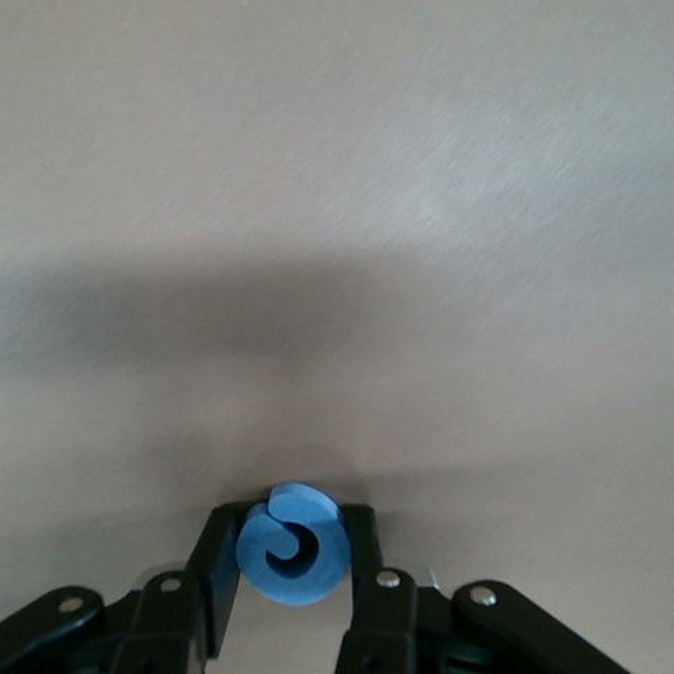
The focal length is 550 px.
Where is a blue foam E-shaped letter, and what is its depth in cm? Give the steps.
Location: (294, 541)
Endpoints: (255, 505), (336, 586)
Apparent size = sqrt((336 - 255)**2 + (586 - 505)**2) = 115 px
Actual size ~ 3.1 cm
Distance from the camera = focal length * actual size / apparent size = 550 * 3.1 / 115 = 14.8 cm
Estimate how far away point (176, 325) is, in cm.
14.9
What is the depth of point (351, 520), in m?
0.147
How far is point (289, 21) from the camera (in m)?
0.137
